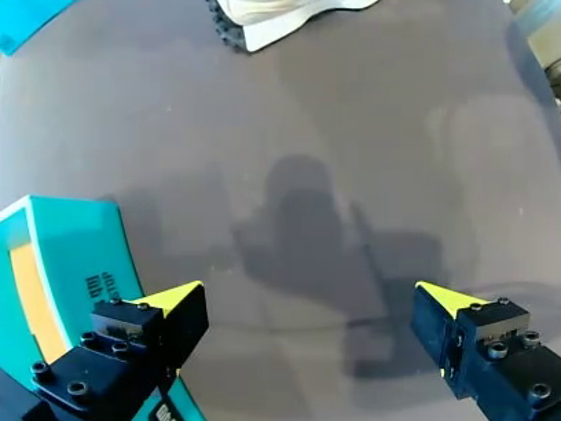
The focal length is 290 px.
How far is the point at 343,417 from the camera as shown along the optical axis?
0.986ft

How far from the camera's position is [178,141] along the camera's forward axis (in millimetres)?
314

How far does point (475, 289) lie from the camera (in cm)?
28.7

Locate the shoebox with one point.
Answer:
[18,293]

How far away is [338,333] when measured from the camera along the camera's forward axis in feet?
0.986

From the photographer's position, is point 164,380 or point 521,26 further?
point 521,26

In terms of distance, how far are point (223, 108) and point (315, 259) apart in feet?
0.638

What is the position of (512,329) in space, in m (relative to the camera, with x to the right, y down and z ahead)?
(0.066, 0.038, 0.061)

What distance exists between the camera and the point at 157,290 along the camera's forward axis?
316 mm

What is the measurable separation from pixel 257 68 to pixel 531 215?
401 mm

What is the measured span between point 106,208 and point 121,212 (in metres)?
0.023

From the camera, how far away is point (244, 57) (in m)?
0.308

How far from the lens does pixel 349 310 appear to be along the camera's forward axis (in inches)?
11.79

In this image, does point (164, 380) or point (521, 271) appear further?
point (521, 271)

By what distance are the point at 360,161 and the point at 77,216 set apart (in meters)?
0.303

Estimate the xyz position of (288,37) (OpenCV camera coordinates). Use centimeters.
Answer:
(0.5, -20.5, 30.4)

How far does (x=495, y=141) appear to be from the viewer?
28.3cm

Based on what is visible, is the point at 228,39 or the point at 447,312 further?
the point at 228,39
